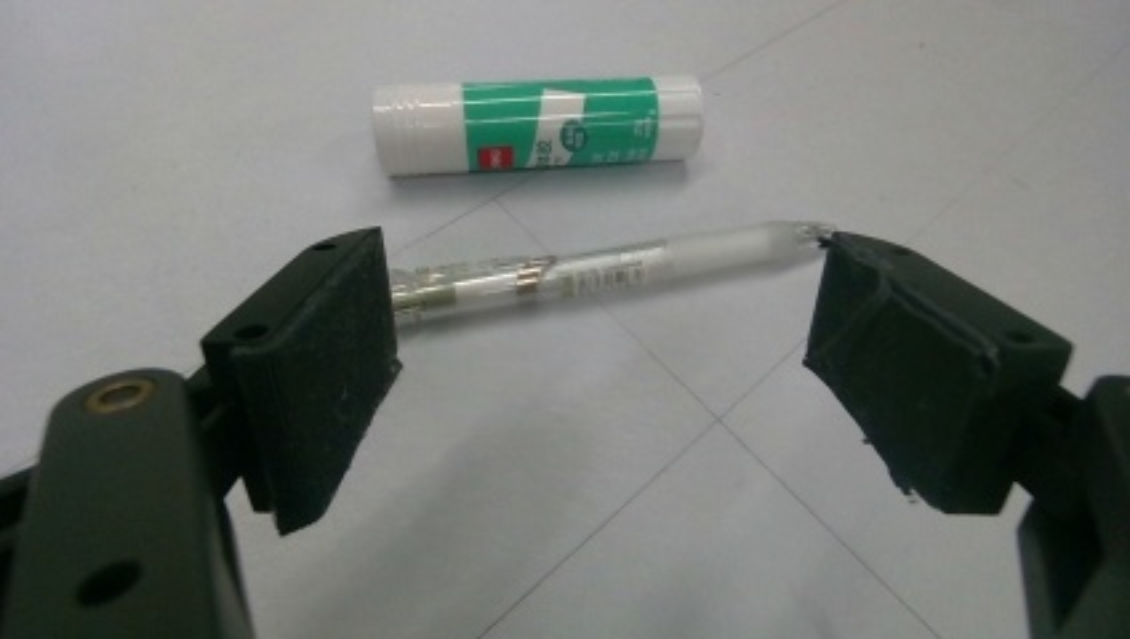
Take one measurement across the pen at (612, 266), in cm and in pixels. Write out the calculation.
Actual size ≈ 1.2 cm
Edge pixels: (610, 247), (616, 290)
Size in the image = √((616 − 610)² + (290 − 247)²) = 43 px
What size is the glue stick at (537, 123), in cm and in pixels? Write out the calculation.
Actual size ≈ 9.4 cm
Edge pixels: (377, 131), (702, 116)
Size in the image = √((702 − 377)² + (131 − 116)²) = 325 px
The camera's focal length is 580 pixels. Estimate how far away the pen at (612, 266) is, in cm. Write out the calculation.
Depth = focal length × actual size ÷ size in the image = 580 × 1.2 ÷ 43 = 16.2 cm
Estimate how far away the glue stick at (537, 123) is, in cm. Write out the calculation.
Depth = focal length × actual size ÷ size in the image = 580 × 9.4 ÷ 325 = 16.8 cm
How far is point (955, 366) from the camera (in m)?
0.07
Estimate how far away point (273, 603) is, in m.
0.12
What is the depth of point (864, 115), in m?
0.21
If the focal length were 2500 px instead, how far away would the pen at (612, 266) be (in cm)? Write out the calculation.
Depth = focal length × actual size ÷ size in the image = 2500 × 1.2 ÷ 43 = 69.8 cm
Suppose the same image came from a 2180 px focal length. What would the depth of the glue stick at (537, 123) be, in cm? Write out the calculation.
Depth = focal length × actual size ÷ size in the image = 2180 × 9.4 ÷ 325 = 63.1 cm
